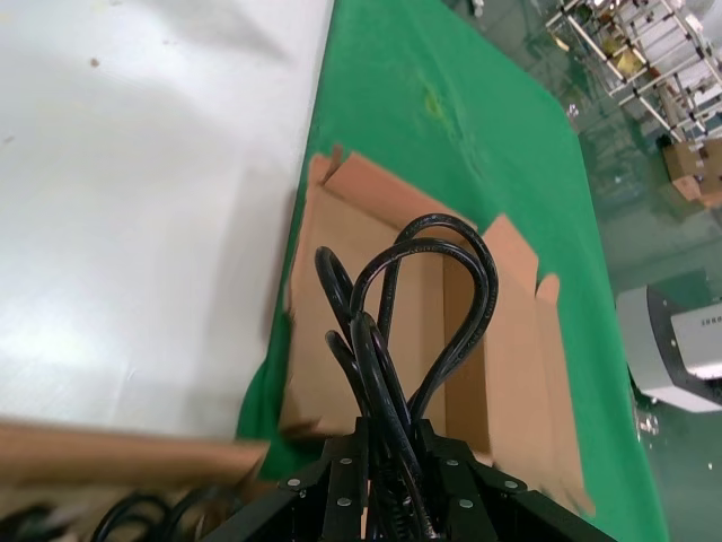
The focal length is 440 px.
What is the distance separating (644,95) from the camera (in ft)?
13.95

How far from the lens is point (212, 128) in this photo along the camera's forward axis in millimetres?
399

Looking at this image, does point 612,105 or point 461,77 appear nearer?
point 461,77

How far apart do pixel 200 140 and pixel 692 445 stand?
3.00m

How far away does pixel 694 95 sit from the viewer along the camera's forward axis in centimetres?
429.9

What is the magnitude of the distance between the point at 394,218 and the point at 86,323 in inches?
11.68

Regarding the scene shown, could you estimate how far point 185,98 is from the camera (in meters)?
0.40

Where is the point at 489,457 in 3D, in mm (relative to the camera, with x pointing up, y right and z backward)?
(-156, 107, -373)

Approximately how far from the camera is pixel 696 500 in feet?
7.28

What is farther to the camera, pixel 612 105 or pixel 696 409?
pixel 612 105

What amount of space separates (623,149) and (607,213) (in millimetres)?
1053

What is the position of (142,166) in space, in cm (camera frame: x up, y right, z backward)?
(8.5, -17.5, -34.7)

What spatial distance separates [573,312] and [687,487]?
2.32 metres

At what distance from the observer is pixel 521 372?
0.50 meters

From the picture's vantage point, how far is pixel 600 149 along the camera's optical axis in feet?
11.17

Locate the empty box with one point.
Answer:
[340, 328]

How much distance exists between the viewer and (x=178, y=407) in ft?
0.98
